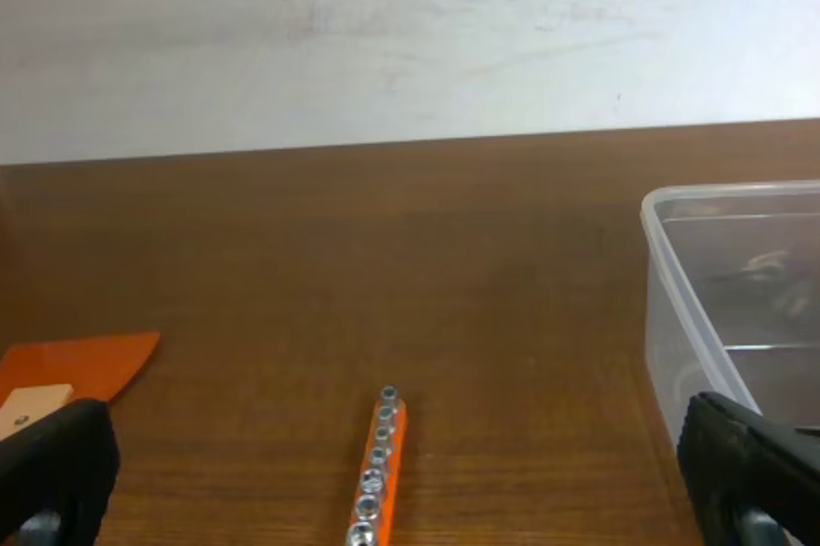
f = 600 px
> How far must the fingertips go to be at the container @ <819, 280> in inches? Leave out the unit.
11.7
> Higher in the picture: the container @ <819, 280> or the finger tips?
the container @ <819, 280>
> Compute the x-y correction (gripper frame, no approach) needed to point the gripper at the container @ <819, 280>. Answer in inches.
right 8.4, down 3.5
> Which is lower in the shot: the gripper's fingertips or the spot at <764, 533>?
the spot at <764, 533>
